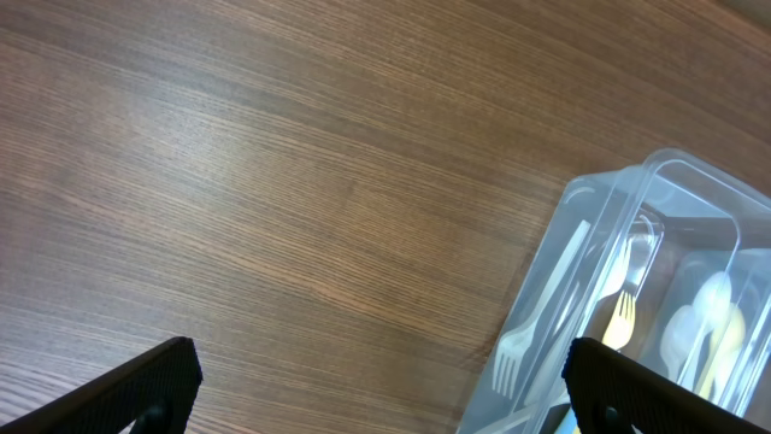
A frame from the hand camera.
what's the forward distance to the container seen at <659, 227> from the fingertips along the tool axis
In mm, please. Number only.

248

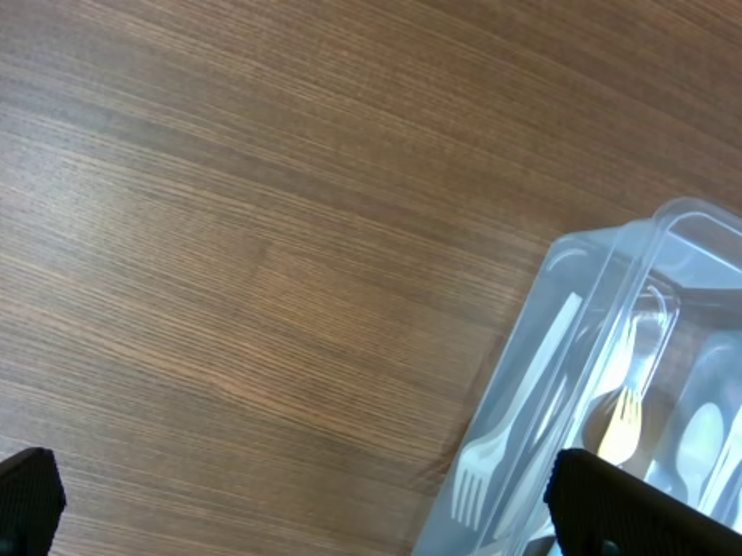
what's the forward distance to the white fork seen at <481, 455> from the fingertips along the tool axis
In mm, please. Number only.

192

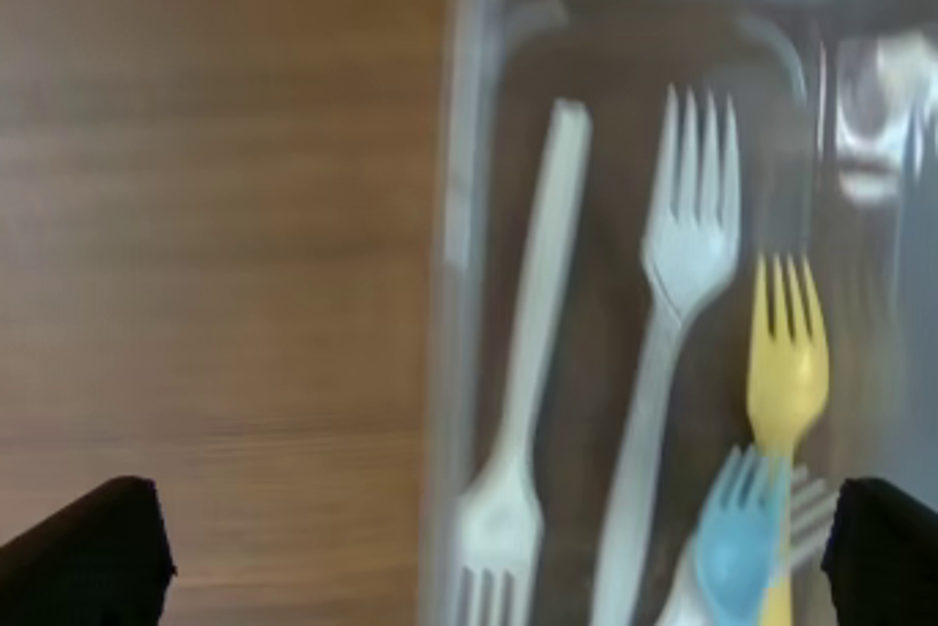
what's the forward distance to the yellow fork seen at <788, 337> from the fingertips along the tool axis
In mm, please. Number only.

153

